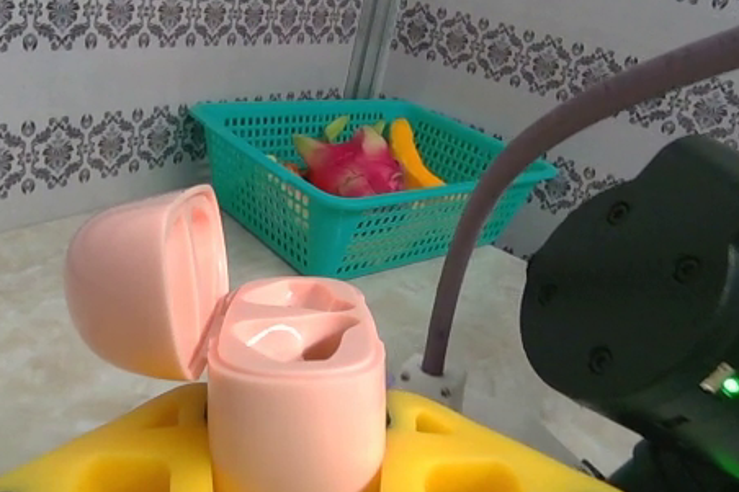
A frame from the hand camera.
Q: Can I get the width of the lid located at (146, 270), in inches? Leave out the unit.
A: 1
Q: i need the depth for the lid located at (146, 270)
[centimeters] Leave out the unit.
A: 8
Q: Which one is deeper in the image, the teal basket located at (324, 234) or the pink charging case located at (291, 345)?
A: teal basket
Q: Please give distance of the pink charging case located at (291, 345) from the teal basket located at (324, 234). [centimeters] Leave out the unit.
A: 48
